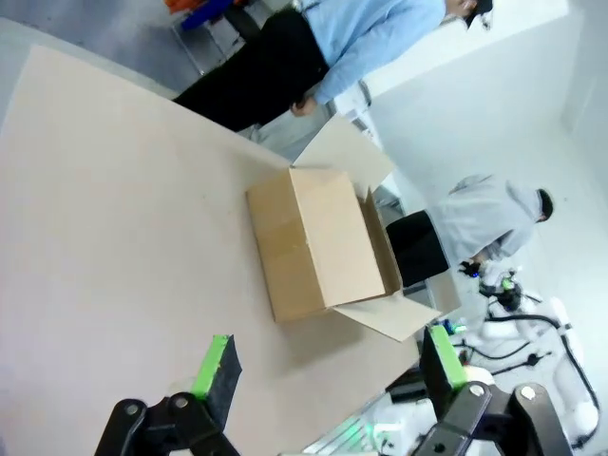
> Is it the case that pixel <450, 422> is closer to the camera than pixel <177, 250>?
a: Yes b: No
a: Yes
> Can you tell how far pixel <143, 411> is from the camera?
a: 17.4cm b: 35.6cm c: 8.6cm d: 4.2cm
c: 8.6cm
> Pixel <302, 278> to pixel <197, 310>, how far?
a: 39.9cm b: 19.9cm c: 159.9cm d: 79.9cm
b: 19.9cm
